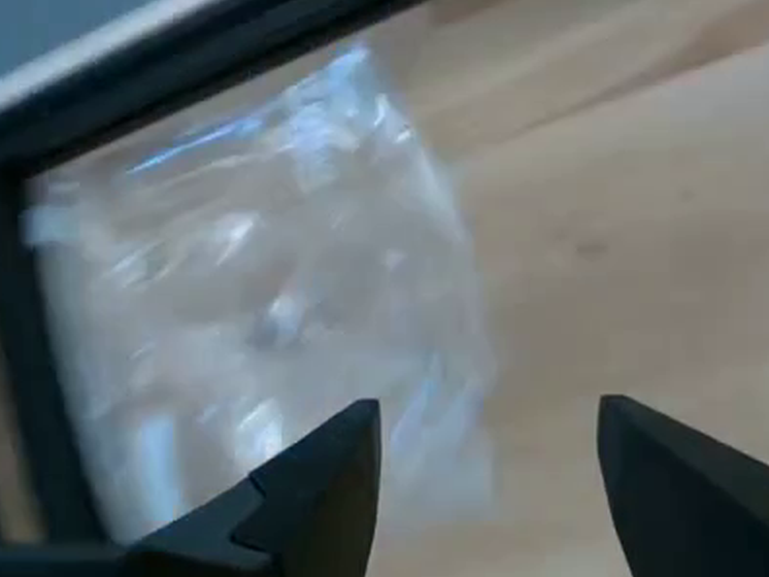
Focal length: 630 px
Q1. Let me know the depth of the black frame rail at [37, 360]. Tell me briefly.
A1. About 25.3 centimetres.

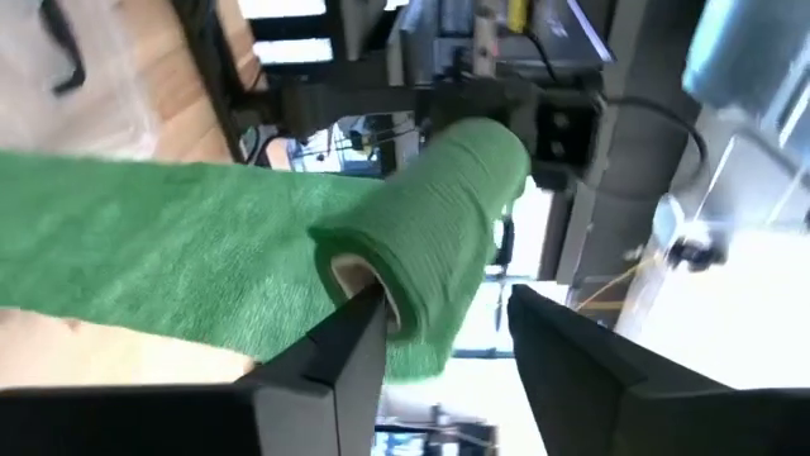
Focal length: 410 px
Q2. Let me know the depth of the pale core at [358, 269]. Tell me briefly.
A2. About 11.3 centimetres.

